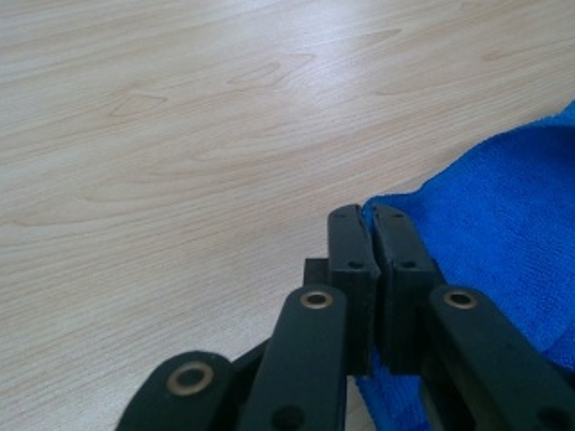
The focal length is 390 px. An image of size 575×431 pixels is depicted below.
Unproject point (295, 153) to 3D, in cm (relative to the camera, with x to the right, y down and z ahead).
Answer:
(0.5, -3.3, 21.1)

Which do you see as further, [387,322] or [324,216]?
[324,216]

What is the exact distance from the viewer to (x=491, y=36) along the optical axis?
273mm

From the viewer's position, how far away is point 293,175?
0.203 meters

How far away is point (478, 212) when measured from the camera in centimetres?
16.0

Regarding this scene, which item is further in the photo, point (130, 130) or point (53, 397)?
point (130, 130)

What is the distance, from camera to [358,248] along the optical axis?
0.087 meters

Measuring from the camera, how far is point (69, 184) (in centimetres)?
20.0

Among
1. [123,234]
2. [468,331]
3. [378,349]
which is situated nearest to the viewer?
[468,331]

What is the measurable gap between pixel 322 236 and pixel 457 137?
4.13 inches

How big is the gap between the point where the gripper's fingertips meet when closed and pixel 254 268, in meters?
0.073

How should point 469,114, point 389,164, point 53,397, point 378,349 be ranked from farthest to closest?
point 469,114
point 389,164
point 53,397
point 378,349

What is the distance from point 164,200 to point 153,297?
4.9 centimetres

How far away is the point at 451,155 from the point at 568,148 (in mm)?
59

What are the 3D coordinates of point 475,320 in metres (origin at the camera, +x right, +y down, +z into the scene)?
(0.031, 0.017, 0.061)

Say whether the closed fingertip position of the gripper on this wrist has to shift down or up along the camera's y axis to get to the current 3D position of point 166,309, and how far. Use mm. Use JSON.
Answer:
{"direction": "down", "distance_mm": 31}

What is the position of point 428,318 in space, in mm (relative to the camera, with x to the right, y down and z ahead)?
(26, 19, 68)

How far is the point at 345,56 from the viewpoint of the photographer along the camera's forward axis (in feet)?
0.845

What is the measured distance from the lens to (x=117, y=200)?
0.195m

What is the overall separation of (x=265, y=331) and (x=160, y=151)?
0.365 feet

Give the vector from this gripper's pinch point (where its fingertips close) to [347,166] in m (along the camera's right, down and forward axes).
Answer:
(0.012, -0.034, 0.094)

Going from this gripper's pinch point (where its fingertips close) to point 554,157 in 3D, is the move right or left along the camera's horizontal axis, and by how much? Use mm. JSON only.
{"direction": "right", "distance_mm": 99}

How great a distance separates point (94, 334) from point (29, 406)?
0.096 feet

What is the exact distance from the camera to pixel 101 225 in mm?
187

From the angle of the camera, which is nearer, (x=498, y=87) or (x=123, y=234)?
(x=123, y=234)

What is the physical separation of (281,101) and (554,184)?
15.1 cm

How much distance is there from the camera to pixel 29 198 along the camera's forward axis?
0.195 metres
